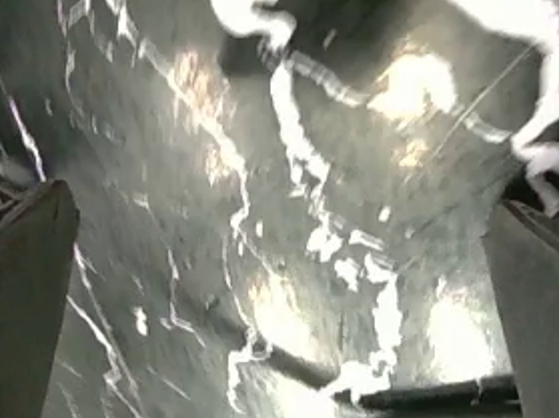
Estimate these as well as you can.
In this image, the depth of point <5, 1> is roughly 17 centimetres.
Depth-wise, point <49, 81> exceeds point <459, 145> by 4 centimetres.
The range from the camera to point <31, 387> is 13 centimetres.
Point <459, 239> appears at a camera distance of 16 centimetres.
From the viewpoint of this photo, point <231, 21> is 15 centimetres away.
